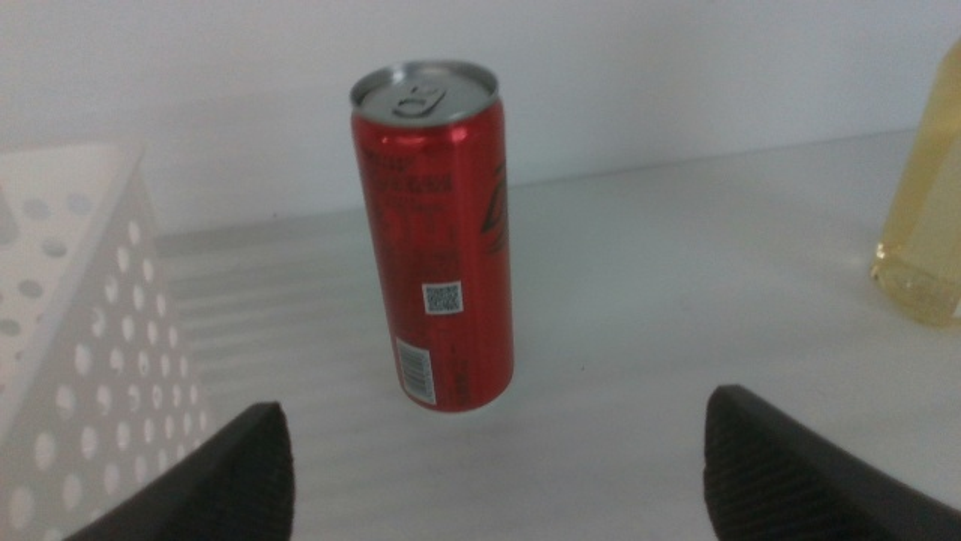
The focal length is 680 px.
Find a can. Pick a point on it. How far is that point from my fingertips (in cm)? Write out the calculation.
Where the fingertips would meet: at (503, 447), depth ≈ 11.9 cm
Can: at (439, 236), depth ≈ 23.8 cm
Forward = object depth - fingertip depth = 23.8 - 11.9 = 11.9 cm
Right of the fingertips ≈ -1.9 cm
Down from the fingertips ≈ -4.3 cm
Straight-line distance = √(forward² + right² + down²) = √(11.9² + (-1.9)² + (-4.3)²) = 12.8 cm
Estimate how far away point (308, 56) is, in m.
0.41
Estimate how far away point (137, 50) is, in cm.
39.2
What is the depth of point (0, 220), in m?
0.26
